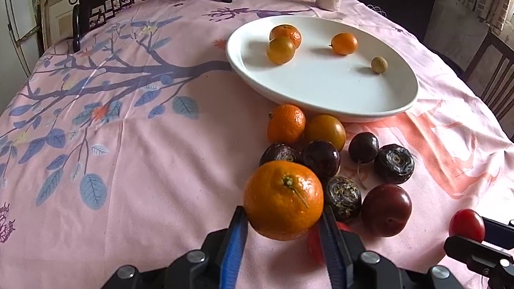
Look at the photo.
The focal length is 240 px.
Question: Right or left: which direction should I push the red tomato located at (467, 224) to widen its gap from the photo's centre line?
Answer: right

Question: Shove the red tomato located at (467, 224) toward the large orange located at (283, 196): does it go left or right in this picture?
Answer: left

